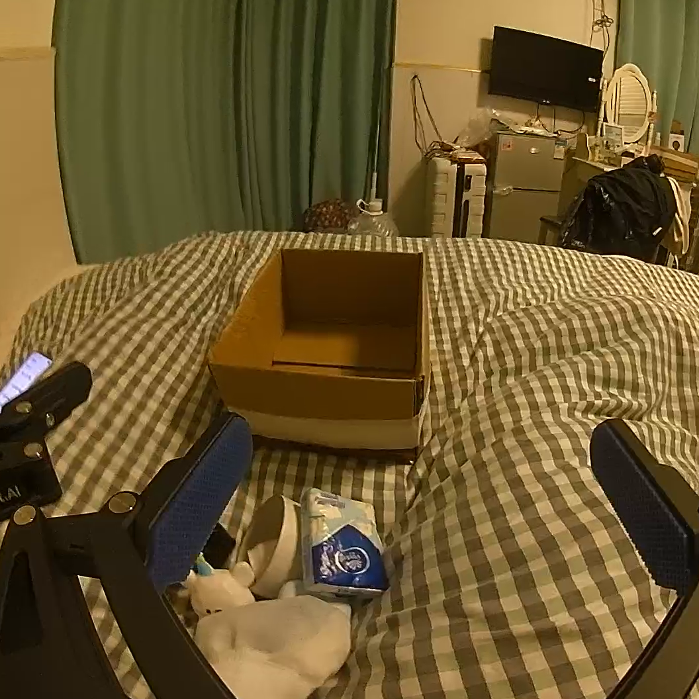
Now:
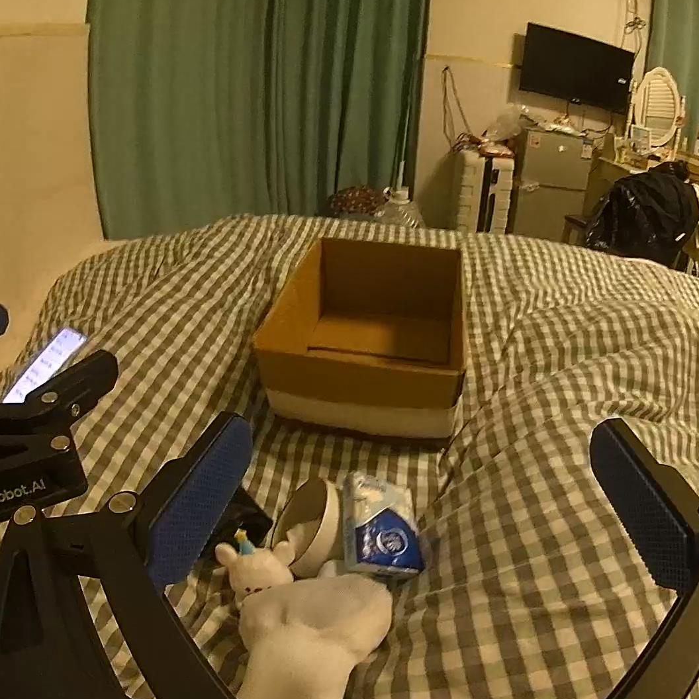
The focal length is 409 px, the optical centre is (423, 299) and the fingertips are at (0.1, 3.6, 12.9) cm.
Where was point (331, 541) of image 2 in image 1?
[290, 560]
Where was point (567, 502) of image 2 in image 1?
[536, 513]
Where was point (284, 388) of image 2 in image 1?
[245, 404]
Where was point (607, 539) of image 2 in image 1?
[579, 552]
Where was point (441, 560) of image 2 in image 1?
[404, 578]
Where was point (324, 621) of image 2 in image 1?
[274, 645]
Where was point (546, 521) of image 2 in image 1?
[513, 535]
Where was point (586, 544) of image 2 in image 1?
[556, 558]
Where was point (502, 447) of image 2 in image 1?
[469, 456]
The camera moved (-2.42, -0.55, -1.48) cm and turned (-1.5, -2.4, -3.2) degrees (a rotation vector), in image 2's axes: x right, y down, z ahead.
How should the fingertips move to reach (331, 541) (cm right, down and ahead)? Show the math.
Match in image 1: (290, 560)
Lens distortion: too large to triangulate
Depth by eye ≈ 24.1 cm
Right of the camera ≈ -6.3 cm
Down from the camera ≈ 16.7 cm
Offset = (right, down, depth) − fingertips = (-6.3, 16.7, 24.1) − (0.1, 3.6, 12.9) = (-6.4, 13.1, 11.2) cm
Would closing now pinch that exact spot? no
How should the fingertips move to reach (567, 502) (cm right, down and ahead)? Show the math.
Match in image 1: (536, 513)
Lens distortion: too large to triangulate
Depth by eye ≈ 22.8 cm
Right of the camera ≈ 9.3 cm
Down from the camera ≈ 13.1 cm
Offset = (right, down, depth) − fingertips = (9.3, 13.1, 22.8) − (0.1, 3.6, 12.9) = (9.2, 9.5, 9.9) cm
Would closing now pinch that exact spot? no
